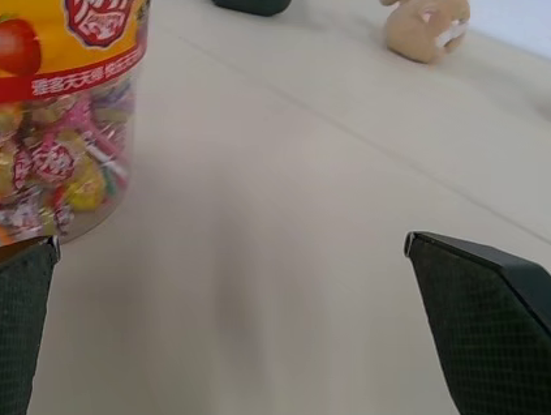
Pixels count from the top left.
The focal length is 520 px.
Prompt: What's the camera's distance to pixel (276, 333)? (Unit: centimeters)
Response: About 18.8 centimeters

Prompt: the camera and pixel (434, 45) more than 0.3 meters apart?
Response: Yes

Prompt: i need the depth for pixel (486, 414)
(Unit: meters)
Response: About 0.079 meters

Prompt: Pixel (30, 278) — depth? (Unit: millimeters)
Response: About 82 millimeters

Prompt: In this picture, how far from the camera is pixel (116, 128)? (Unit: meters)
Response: About 0.197 meters

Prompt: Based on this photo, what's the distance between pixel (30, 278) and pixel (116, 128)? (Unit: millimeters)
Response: About 125 millimeters

